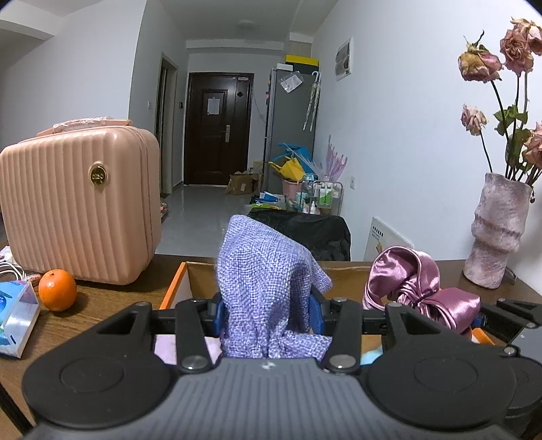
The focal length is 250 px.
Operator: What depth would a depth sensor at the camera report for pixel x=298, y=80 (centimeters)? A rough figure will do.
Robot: 252 centimeters
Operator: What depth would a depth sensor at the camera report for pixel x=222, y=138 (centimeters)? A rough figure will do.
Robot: 436 centimeters
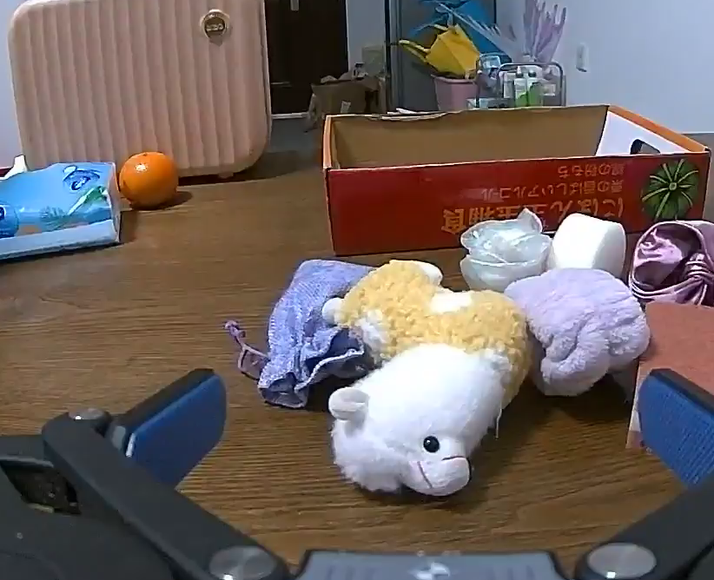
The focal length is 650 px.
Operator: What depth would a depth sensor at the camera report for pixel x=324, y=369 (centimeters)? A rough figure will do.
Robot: 33 centimeters
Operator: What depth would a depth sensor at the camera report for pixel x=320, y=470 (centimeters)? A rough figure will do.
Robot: 29 centimeters
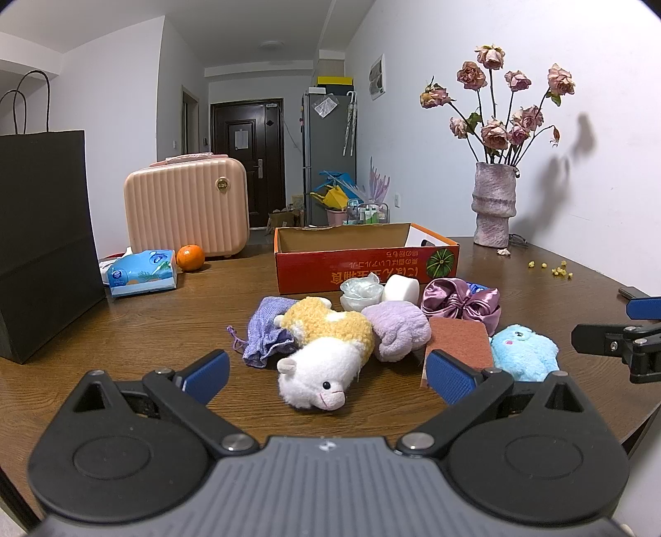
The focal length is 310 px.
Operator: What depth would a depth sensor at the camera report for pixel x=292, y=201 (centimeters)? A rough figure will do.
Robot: 495 centimeters
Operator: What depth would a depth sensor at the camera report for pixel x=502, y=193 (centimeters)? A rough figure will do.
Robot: 73 centimeters
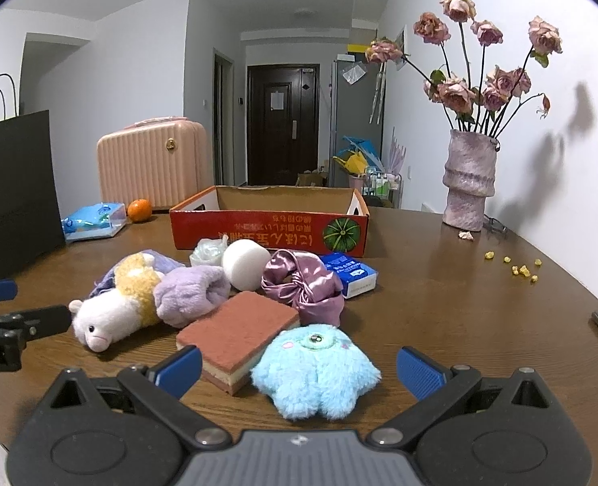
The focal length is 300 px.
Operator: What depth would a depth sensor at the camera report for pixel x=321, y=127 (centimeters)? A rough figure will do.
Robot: 473 centimeters
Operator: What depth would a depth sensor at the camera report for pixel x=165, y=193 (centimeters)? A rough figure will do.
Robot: 71 centimeters
